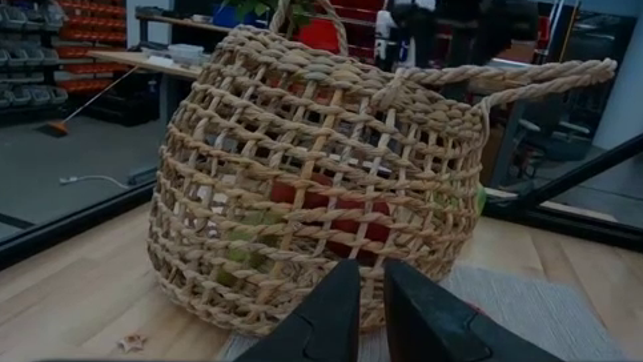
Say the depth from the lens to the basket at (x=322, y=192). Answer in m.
About 0.275 m.
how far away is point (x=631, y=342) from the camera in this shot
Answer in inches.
It's roughly 16.4 in from the lens.
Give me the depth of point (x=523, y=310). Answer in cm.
About 44.7 cm.
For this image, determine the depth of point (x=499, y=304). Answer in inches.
Approximately 17.8 in.
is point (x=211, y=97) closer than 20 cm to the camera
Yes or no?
no
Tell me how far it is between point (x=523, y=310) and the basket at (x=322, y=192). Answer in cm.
Roughly 30.7 cm in a straight line.
